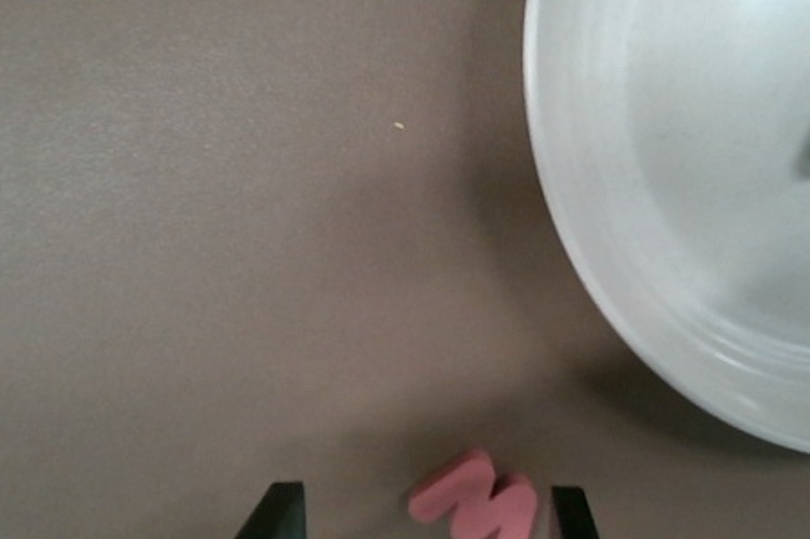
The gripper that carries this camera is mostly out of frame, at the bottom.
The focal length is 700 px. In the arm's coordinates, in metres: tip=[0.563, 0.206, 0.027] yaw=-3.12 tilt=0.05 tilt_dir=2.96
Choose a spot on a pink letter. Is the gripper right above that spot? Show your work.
Pink letter: at (476, 507)
Spot straight below the gripper: (431, 475)
Offset right in the picture ≈ 0.013 m
Offset up in the picture ≈ -0.009 m
Picture right, in the arm's axes = (cos(yaw), sin(yaw)) = (cos(-3.12), sin(-3.12)) = (-1.000, -0.022)
Picture up, in the arm's axes = (-sin(yaw), cos(yaw)) = (0.022, -1.000)
Move = offset right × picture right + offset up × picture up = 0.013 × (-1.000, -0.022) + (-0.009) × (0.022, -1.000) = (-0.013, 0.009) m
Target = tip + move = (0.563, 0.206) + (-0.013, 0.009) = (0.550, 0.215) m
Length of the move = √((-0.013)² + 0.009²) = 0.016 m
Lined up (within 0.02 m)? 0.016 < 0.02, so yes
